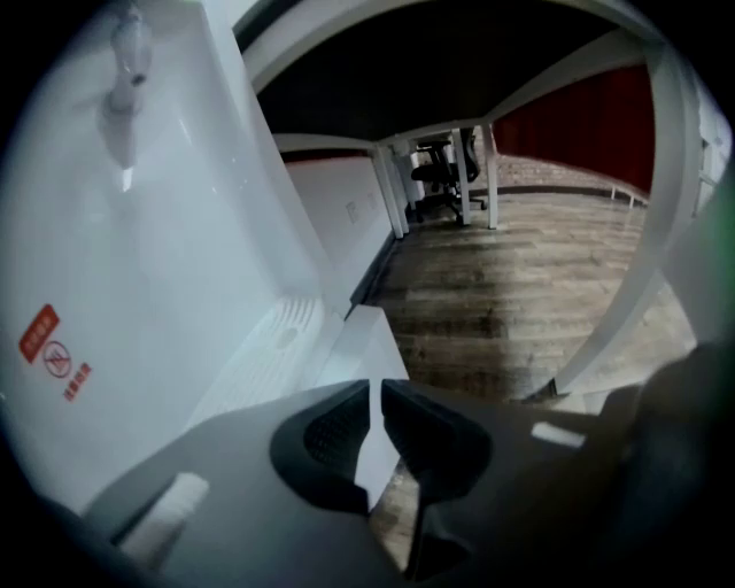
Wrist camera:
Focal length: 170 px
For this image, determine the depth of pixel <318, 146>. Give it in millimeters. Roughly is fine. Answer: ~506 mm
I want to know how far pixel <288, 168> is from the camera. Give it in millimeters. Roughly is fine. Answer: ~456 mm
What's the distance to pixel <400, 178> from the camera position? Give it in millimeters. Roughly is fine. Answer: ~1695 mm
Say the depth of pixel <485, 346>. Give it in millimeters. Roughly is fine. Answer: ~499 mm
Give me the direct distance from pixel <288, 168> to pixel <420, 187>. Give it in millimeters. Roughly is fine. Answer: ~1931 mm
